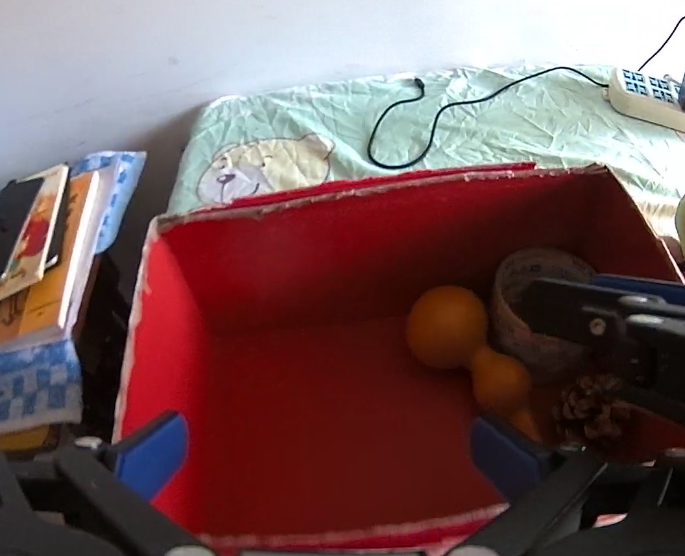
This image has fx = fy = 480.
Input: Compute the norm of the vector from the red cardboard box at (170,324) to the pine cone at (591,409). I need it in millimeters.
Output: 257 mm
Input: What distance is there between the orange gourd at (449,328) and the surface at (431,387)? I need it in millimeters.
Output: 50 mm
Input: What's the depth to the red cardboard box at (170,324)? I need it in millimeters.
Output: 273 mm
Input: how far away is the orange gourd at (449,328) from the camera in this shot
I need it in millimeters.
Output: 299 mm
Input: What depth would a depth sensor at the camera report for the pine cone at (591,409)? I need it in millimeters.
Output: 251 mm
